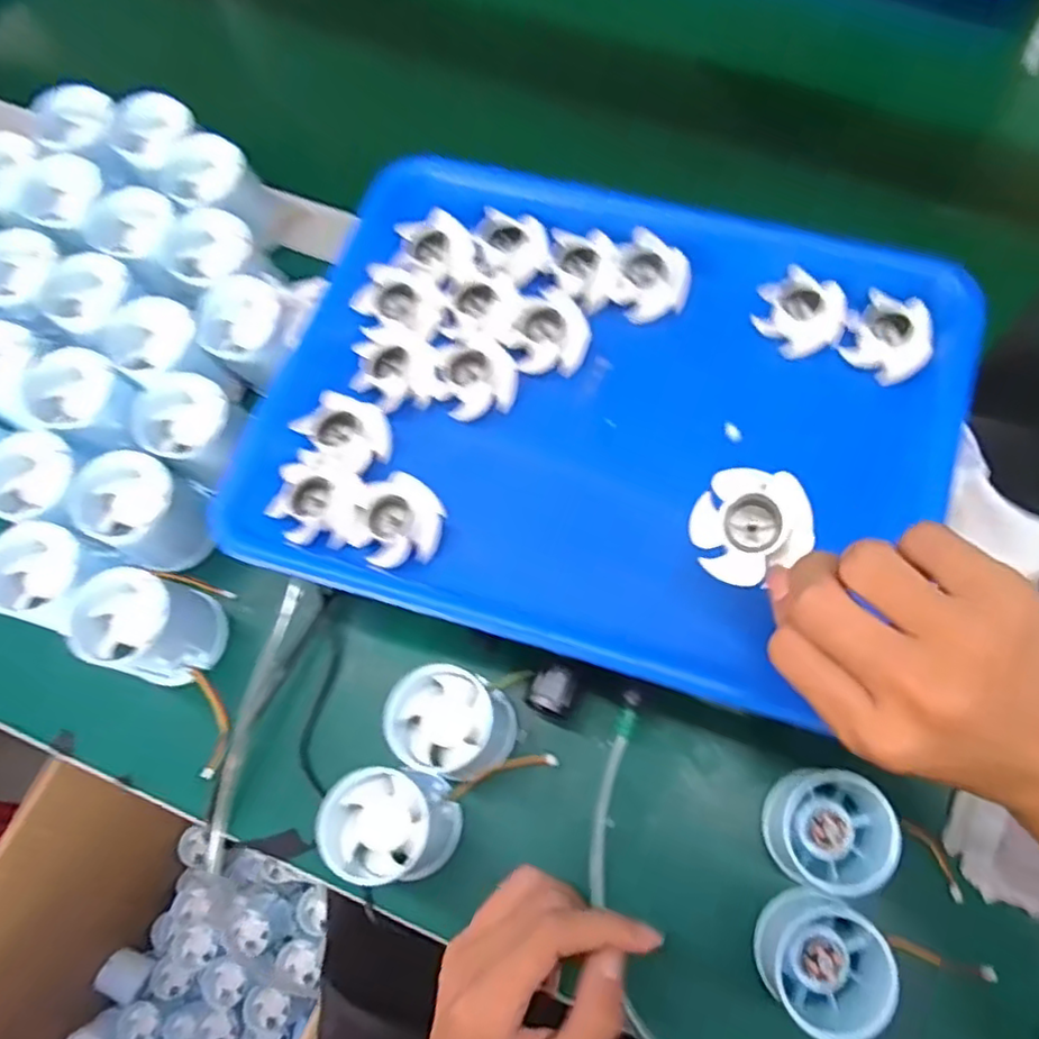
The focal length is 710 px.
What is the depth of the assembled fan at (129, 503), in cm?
40.2
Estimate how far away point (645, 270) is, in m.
0.374
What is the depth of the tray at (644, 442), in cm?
37.2
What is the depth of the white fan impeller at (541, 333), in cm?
37.7
